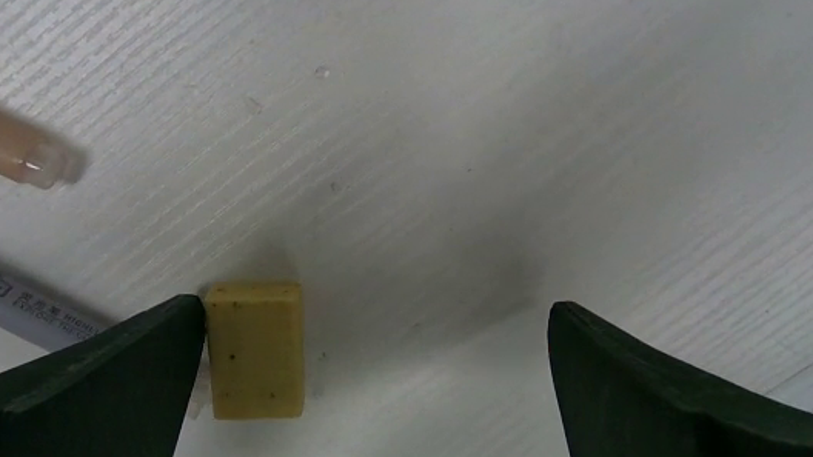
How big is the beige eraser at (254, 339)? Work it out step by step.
True span: about 3.3 cm
Opposite edges: (252, 284), (257, 417)
Span in pixels = sqrt((257 - 252)^2 + (417 - 284)^2) = 133 px
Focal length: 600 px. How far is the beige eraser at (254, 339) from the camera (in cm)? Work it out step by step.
Distance = focal length * true span / span in pixels = 600 * 3.3 / 133 = 14.9 cm
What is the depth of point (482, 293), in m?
0.155
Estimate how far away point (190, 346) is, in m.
0.140
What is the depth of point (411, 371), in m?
0.160
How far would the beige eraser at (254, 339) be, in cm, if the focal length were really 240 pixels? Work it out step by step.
Distance = focal length * true span / span in pixels = 240 * 3.3 / 133 = 6.0 cm
